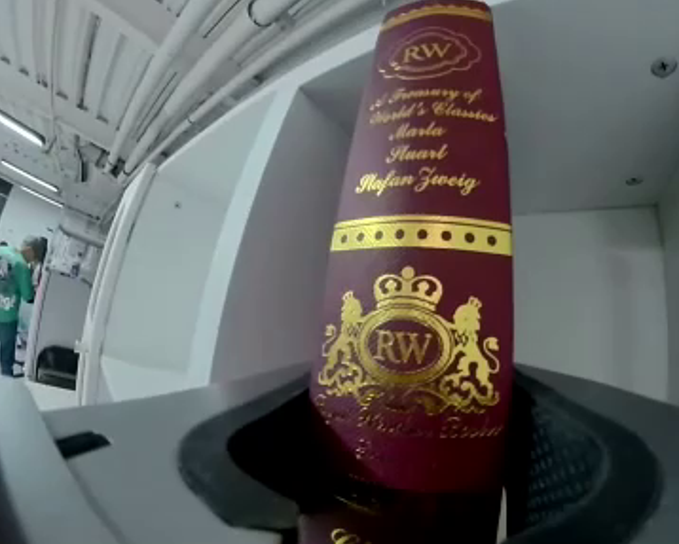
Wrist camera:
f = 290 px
Q1. Depth reading at the spot at pixel (452,118)?
A1. 2.8 in.

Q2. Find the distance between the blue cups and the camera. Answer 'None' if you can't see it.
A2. None

Q3. Guess how far the spot at pixel (268,101) is from the lens.
A3. 8.8 in.

Q4. Locate a book and estimate the distance from the camera (inches). Answer 'None' if you can't see it.
A4. (416,230), 2.7 in

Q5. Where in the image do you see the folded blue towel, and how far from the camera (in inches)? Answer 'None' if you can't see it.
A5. None

